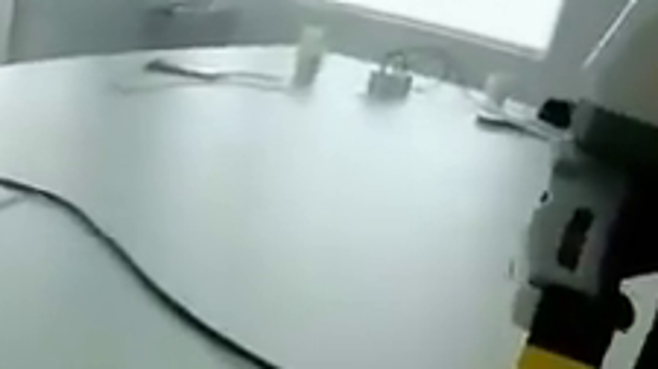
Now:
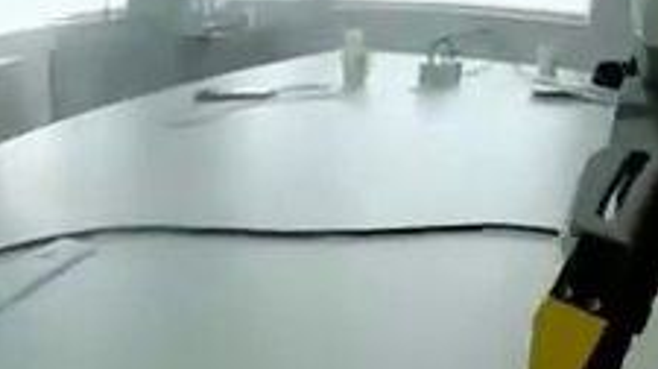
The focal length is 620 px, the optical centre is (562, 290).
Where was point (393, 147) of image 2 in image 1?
[334, 149]
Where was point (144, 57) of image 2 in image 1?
[106, 17]
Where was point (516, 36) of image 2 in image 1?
[469, 61]
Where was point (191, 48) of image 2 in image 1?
[153, 17]
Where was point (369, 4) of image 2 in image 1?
[333, 5]
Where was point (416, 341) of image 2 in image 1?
[332, 343]
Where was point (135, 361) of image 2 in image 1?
[45, 318]
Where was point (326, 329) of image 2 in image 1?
[241, 317]
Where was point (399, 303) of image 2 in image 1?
[318, 302]
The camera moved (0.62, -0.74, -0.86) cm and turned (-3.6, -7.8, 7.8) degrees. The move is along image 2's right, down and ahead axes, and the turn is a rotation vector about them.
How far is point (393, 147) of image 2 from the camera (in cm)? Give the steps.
Match in image 1: (334, 149)
Lens distortion: too large to triangulate
Estimated depth ≈ 79.9 cm
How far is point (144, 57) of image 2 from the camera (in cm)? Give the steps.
Match in image 1: (106, 17)
Lens distortion: too large to triangulate
Estimated depth ≈ 201.7 cm
